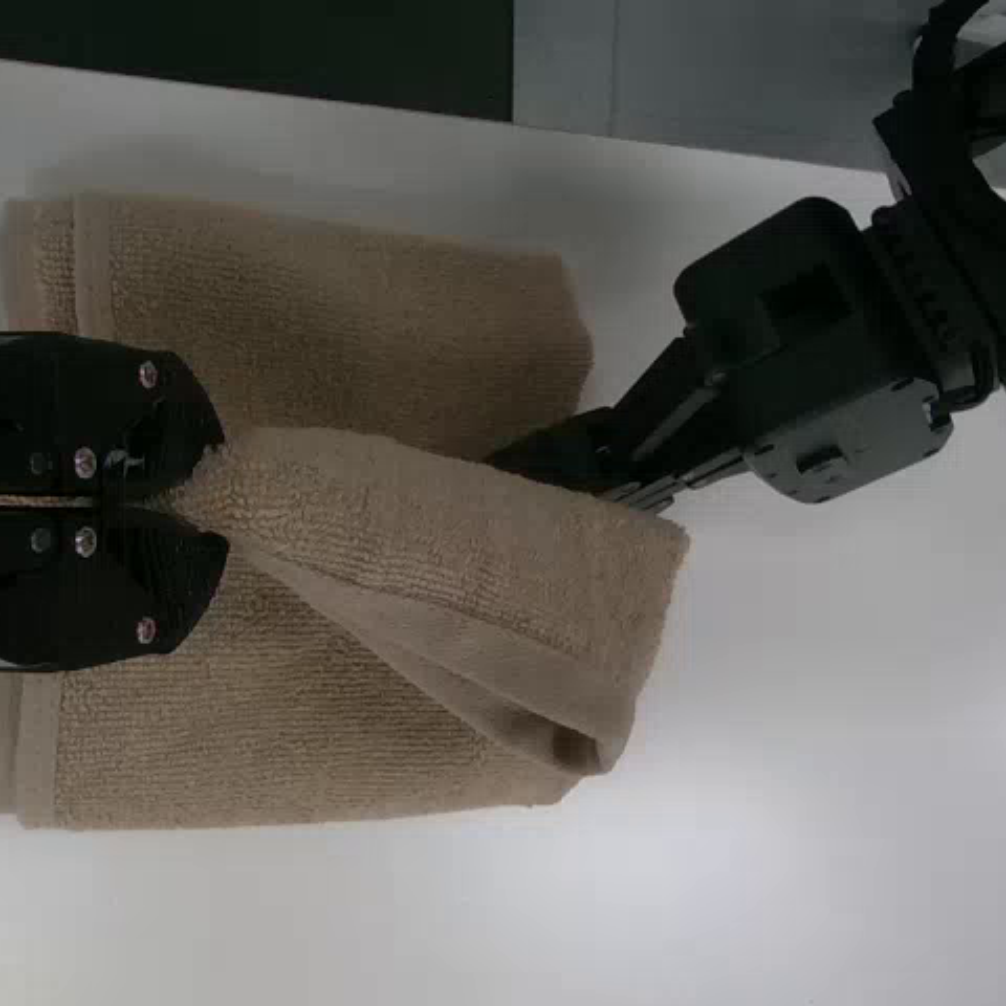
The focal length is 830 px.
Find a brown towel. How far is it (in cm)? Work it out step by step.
Location: (309, 722)
Edges: (326, 819), (352, 227)
Size in the image = √((352 − 326)² + (819 − 227)²) = 593 px
Real size ≈ 21.3 cm
Depth = focal length × real size ÷ size in the image = 830 × 21.3 ÷ 593 = 29.8 cm
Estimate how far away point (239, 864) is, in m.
0.315
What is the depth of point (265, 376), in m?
0.279
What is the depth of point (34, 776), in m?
0.271
